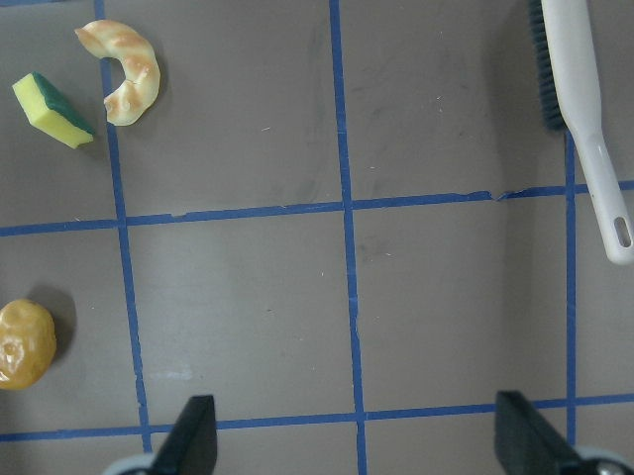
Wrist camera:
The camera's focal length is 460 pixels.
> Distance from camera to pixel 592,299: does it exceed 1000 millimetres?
No.
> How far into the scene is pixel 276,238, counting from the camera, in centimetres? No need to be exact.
50 centimetres.
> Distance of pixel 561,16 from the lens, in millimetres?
421 millimetres.
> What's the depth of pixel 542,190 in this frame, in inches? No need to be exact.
19 inches.
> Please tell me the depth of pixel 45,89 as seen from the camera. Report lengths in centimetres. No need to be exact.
45 centimetres.
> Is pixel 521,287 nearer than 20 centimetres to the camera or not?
No.
